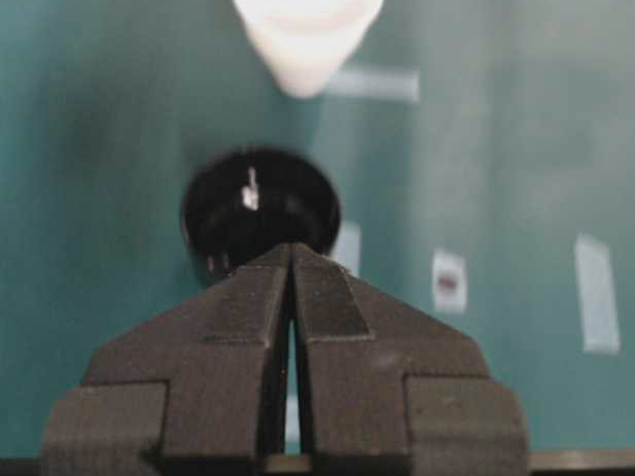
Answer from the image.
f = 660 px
**How far away from the viewer does the cup holder at x=260, y=207 sit? No need to be exact.**
0.35 meters

**I'd like the distance from the camera to the spot at x=374, y=226. No need to be exact.**
0.36 meters

**Find the distance between the spot at x=374, y=226 and the cup holder at x=260, y=207. No need to be exact.**
0.06 meters

**Given the spot at x=634, y=50 and the spot at x=58, y=236, return the one farther from the camera.**
the spot at x=634, y=50

